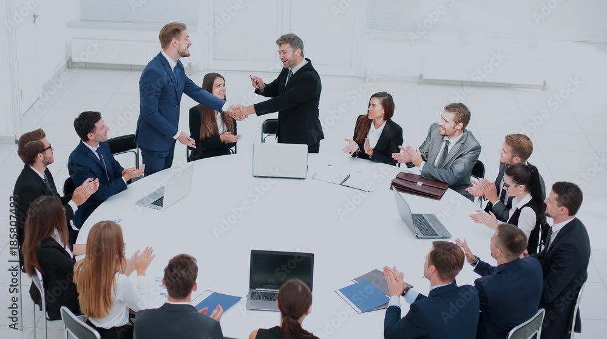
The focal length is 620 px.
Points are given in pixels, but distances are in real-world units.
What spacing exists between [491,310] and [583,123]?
6052 mm

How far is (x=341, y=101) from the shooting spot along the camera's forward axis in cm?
886

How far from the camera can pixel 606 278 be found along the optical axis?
16.5 ft

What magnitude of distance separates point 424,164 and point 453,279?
188 cm

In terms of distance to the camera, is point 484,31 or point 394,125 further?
point 484,31

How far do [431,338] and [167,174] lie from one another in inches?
103

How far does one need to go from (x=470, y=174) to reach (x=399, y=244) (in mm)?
1445

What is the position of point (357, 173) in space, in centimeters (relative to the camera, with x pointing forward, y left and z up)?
(497, -43, -3)

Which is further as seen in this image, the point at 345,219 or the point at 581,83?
the point at 581,83

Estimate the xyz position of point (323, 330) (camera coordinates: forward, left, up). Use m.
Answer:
(3.11, -0.10, -0.81)

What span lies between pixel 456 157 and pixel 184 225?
87.6 inches

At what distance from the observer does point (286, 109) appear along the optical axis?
555 centimetres

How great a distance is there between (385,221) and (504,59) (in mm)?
6214

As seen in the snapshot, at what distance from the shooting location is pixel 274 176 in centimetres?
486

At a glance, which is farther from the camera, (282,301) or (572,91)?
(572,91)

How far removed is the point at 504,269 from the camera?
130 inches

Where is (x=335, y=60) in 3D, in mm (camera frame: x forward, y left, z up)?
(9891, -512, 1746)

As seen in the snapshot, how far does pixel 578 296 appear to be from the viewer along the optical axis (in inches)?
140

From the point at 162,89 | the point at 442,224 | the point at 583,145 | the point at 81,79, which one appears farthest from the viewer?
the point at 81,79

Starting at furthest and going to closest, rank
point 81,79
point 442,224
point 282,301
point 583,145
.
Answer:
point 81,79
point 583,145
point 442,224
point 282,301

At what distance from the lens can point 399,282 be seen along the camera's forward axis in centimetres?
328

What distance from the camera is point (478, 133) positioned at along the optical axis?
789 cm

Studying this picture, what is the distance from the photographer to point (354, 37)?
9.73 meters
